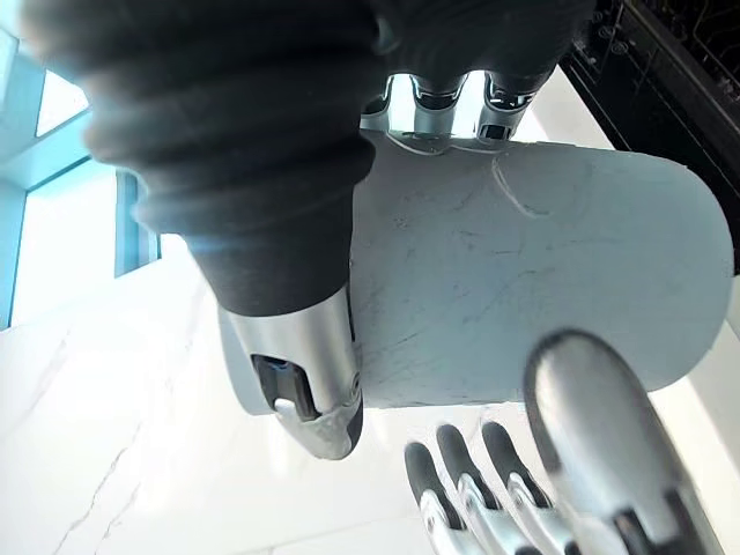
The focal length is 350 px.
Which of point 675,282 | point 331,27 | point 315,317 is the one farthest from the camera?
point 675,282

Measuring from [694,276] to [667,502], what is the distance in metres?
0.063

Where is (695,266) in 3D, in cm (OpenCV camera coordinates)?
(9.6, -0.7, 9.9)

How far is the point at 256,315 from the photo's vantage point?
0.219 ft

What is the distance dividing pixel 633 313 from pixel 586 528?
0.192 ft

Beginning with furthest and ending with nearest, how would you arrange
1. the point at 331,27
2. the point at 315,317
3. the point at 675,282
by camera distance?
the point at 675,282 → the point at 315,317 → the point at 331,27

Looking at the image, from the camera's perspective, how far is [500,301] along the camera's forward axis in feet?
0.321

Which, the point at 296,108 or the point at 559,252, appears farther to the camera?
the point at 559,252

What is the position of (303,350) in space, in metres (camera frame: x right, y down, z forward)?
(-0.012, 0.013, 0.074)

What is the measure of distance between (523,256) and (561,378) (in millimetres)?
34

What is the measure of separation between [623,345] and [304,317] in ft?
0.306

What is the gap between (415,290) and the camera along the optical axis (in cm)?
9.4

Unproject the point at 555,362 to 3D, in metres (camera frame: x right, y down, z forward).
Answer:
(0.052, 0.019, 0.093)

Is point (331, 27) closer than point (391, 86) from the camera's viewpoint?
Yes

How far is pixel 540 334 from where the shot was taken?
0.323 feet

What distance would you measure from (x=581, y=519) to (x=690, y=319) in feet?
0.223

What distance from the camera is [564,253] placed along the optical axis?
95 mm

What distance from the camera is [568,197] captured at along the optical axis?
9.3 centimetres

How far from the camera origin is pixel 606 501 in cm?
8.0

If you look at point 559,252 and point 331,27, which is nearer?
point 331,27

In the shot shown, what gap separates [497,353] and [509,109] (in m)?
0.076

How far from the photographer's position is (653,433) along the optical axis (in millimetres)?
83

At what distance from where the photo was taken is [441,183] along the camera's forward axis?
8.7cm
